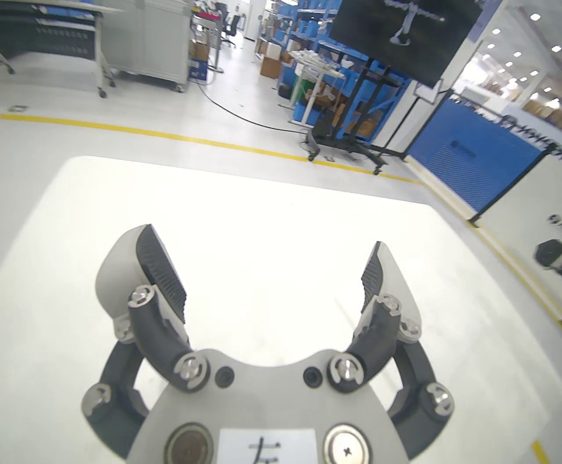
How far into the scene is the point at (268, 53), counting from the camera? 4.35 metres.
Measure how far the point at (163, 122) and the point at (165, 157) are from each other. 0.58 metres.
I want to know how far the point at (165, 157) is from the camera. 1.60 metres.
From where the camera stands, is the point at (453, 243) or the point at (163, 122) closer? The point at (453, 243).
Say which is nearer to the lens: the point at (133, 86) or the point at (353, 9). The point at (353, 9).
What depth would a depth sensor at the camera report for the point at (291, 158)? 2.20 metres.
